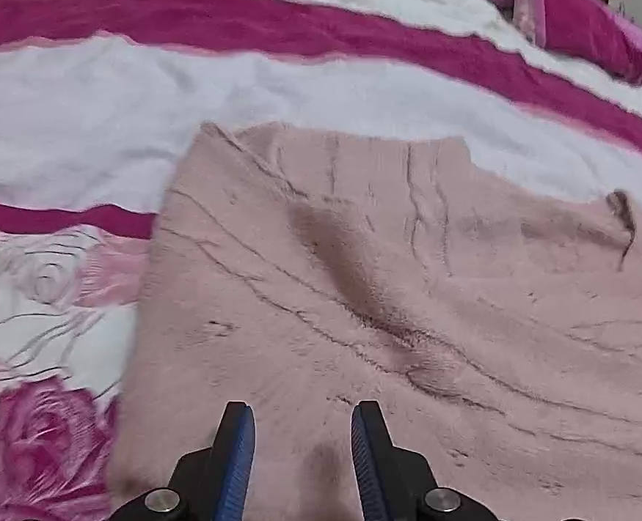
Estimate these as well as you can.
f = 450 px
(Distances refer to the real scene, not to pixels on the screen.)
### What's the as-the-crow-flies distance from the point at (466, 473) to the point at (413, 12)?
About 52.1 centimeters.

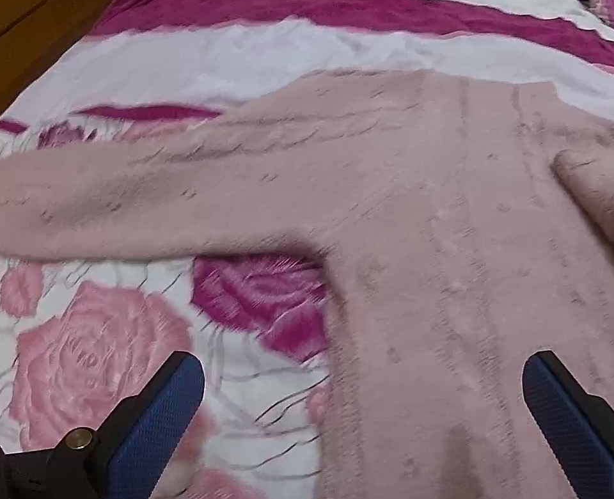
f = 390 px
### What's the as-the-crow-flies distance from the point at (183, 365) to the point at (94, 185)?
About 17.8 centimeters.

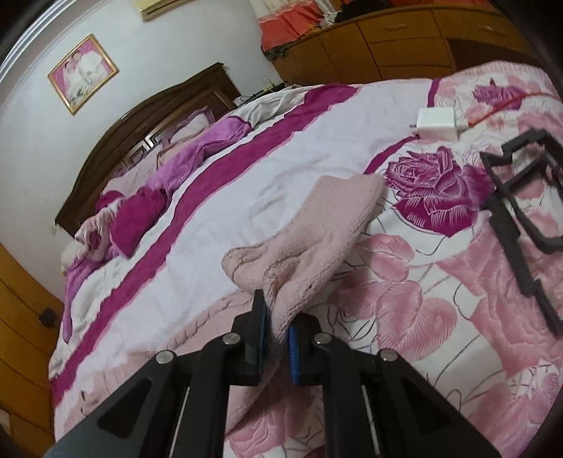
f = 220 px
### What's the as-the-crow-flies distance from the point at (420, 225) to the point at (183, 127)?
About 172.6 centimeters.

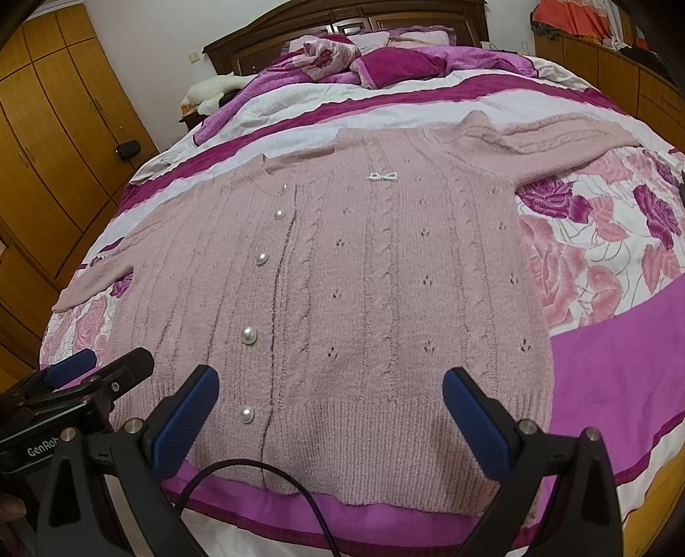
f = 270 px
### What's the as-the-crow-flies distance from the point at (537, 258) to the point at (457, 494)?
About 18.2 centimeters.

